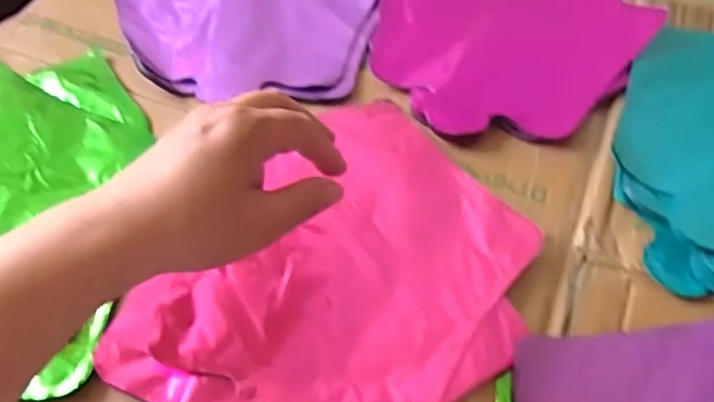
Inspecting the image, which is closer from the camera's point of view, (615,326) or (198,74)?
(615,326)

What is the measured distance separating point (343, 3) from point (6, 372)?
0.404 m

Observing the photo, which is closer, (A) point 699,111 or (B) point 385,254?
(B) point 385,254

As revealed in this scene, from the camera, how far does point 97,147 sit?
1.469 ft

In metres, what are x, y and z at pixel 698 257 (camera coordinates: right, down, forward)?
(0.215, 0.037, 0.411)

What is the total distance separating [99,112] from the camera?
0.467 metres

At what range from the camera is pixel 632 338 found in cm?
38.3

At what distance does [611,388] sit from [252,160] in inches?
9.42

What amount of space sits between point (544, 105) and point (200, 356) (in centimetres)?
31.1

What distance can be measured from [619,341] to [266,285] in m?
0.212

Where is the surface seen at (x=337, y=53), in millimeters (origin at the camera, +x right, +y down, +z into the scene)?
(-16, -116, 526)

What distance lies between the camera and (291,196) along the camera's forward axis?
32.6cm

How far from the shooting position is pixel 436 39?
1.759 ft

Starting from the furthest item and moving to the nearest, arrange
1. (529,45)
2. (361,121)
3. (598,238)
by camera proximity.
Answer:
1. (529,45)
2. (361,121)
3. (598,238)

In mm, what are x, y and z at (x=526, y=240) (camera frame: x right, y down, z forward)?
(107, 26, 413)

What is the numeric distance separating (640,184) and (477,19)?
0.192m

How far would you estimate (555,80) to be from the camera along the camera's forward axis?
50.9 cm

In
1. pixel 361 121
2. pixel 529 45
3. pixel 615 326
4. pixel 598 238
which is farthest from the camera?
pixel 529 45

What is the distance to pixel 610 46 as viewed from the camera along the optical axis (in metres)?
0.529

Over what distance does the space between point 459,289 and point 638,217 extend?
144mm

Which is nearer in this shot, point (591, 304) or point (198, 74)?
point (591, 304)

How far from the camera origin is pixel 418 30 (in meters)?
0.544

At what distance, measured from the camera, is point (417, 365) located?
36.3 cm
